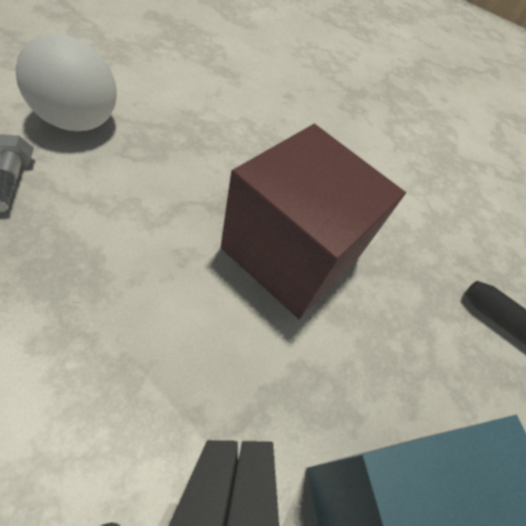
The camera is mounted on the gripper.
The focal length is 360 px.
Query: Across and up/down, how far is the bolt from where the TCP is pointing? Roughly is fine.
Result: left: 10 cm and up: 9 cm
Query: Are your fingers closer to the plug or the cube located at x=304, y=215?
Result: the cube
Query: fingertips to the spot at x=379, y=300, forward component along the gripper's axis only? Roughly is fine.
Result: 6 cm
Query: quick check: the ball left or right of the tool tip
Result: left
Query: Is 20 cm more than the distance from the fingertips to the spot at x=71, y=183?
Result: yes
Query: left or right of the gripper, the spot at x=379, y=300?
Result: right
